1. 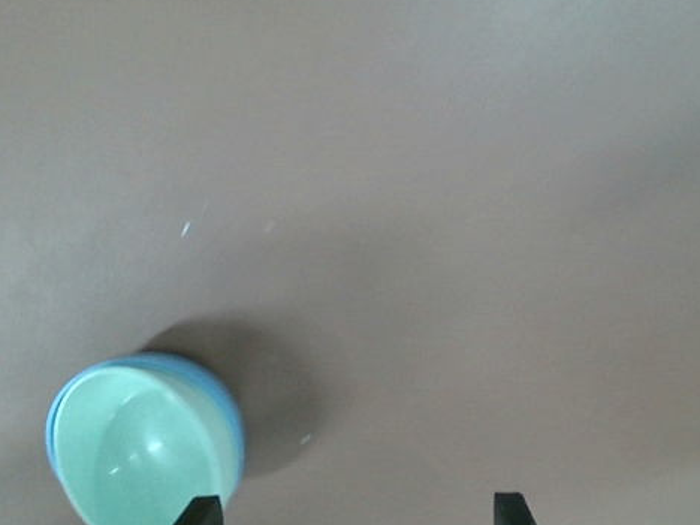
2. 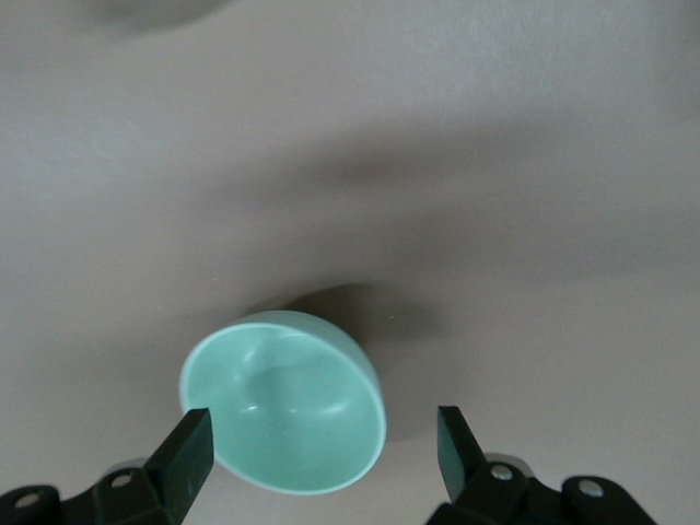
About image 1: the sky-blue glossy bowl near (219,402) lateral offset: Left: 0.11 m
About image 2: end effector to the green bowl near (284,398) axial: 0.15 m
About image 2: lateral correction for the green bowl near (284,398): Left
